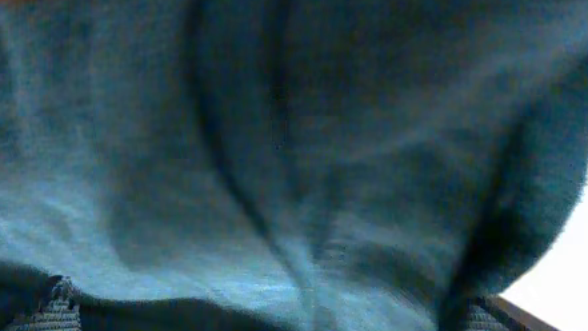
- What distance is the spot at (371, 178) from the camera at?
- 8.3 cm
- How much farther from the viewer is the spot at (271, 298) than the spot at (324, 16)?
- 5.1 cm
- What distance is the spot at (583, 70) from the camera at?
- 6.5 cm
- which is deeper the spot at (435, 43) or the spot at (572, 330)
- The spot at (572, 330)
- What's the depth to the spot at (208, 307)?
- 12.7 cm
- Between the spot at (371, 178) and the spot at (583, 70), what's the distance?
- 3.7 cm
